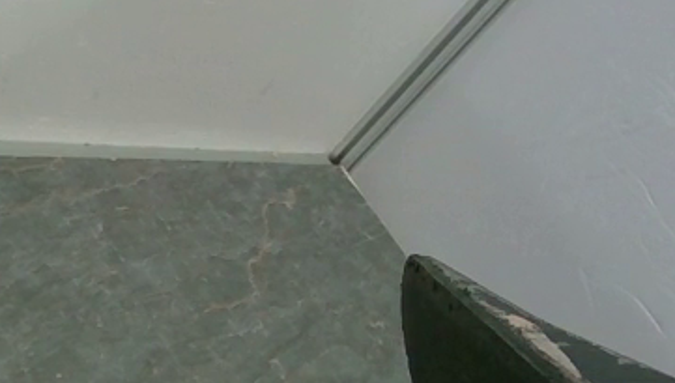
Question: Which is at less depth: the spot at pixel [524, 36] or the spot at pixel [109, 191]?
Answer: spot at pixel [109, 191]

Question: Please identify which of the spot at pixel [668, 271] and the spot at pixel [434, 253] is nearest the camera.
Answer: spot at pixel [668, 271]

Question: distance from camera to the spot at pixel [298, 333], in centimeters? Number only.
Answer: 77.2

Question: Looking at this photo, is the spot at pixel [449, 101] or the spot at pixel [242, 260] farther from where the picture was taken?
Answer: spot at pixel [449, 101]

